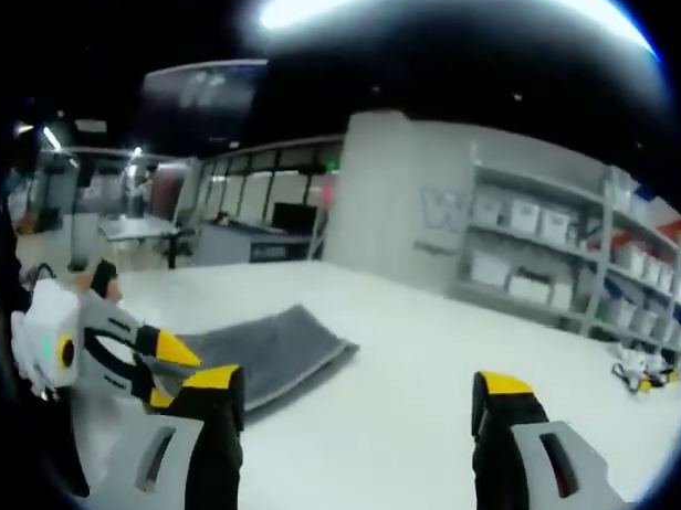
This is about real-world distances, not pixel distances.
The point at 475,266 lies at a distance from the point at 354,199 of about 1.70 meters.
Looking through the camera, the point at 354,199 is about 2.96 meters away.
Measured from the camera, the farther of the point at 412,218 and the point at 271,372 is the point at 412,218.
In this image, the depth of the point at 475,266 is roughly 2.01 meters.
